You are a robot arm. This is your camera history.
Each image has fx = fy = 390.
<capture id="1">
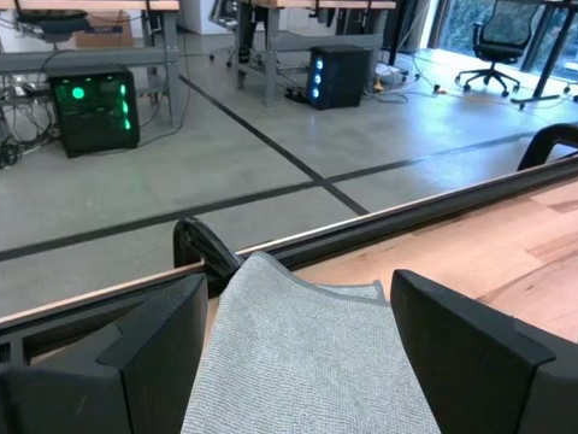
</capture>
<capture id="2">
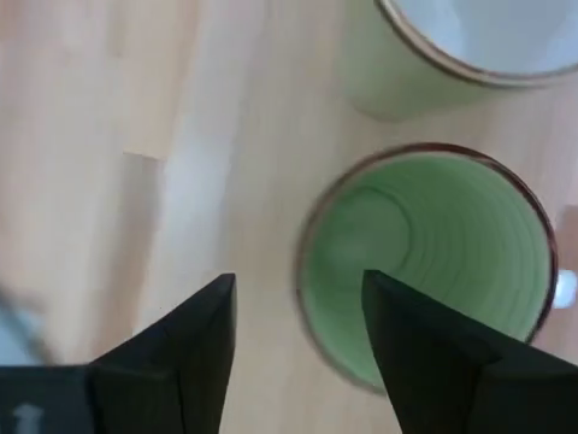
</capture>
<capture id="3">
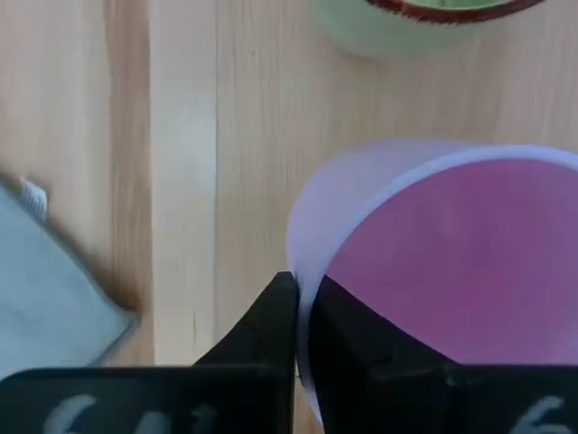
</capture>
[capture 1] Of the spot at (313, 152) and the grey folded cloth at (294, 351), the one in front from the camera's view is the grey folded cloth at (294, 351).
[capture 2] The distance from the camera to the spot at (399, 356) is 0.08 m.
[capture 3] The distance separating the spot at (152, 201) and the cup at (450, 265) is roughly 0.19 m.
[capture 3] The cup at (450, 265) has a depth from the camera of 0.16 m.
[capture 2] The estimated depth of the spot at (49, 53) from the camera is 0.26 m.
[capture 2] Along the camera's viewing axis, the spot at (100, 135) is 0.27 m out.
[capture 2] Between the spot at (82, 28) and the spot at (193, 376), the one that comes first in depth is the spot at (193, 376).
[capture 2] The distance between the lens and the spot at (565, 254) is 0.29 m.
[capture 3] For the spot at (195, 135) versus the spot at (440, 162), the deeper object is the spot at (195, 135).
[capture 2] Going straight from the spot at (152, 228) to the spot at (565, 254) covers 0.30 m.
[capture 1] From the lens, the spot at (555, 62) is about 3.93 m away.
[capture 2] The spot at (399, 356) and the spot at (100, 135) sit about 0.25 m from each other.
